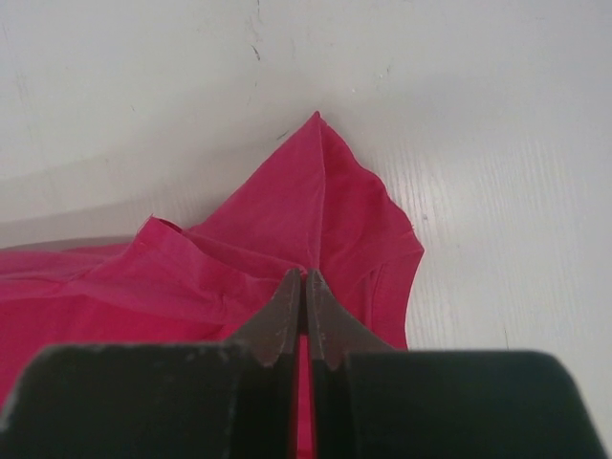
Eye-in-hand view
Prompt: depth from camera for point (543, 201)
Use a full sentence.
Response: From the viewpoint of this photo, point (543, 201) is 28.4 centimetres away.

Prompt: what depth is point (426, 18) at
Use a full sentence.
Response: In this image, the depth of point (426, 18) is roughly 28.0 centimetres.

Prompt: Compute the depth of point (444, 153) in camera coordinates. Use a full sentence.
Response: Point (444, 153) lies at roughly 28.9 centimetres from the camera.

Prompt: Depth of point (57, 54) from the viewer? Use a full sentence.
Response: The distance between the lens and point (57, 54) is 32.5 centimetres.

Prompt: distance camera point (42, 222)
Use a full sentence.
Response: In camera coordinates, point (42, 222) has a depth of 35.4 centimetres.

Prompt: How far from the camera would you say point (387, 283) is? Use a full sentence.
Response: The range from the camera to point (387, 283) is 29.9 centimetres.

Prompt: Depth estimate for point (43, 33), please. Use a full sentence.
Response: The scene depth at point (43, 33) is 32.5 centimetres.

